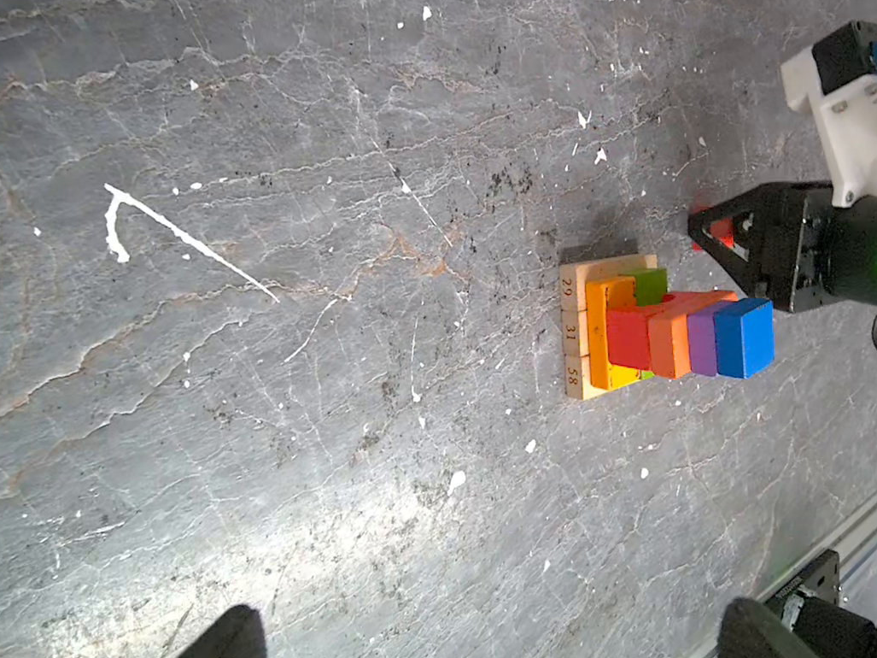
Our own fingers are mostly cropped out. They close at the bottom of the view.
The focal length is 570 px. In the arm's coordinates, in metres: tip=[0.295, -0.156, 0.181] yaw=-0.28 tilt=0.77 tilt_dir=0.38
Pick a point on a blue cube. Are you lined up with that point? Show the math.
Blue cube: pixel (744, 337)
Spot straight below the gripper: (229, 442)
Offset right in the picture ≈ 0.204 m
Offset up in the picture ≈ 0.035 m
Picture right, in the arm's axes = (cos(yaw), sin(yaw)) = (cos(-0.28), sin(-0.28)) = (0.961, -0.276)
Picture up, in the arm's axes = (-sin(yaw), cos(yaw)) = (0.276, 0.961)
Move = offset right × picture right + offset up × picture up = 0.204 × (0.961, -0.276) + 0.035 × (0.276, 0.961) = (0.206, -0.023) m
Goal = tip + move = (0.295, -0.156) + (0.206, -0.023) = (0.501, -0.179) m
Distance to move = √(0.206² + (-0.023)²) = 0.207 m
Lined up (within 0.02 m)? 0.207 ≥ 0.02, so no
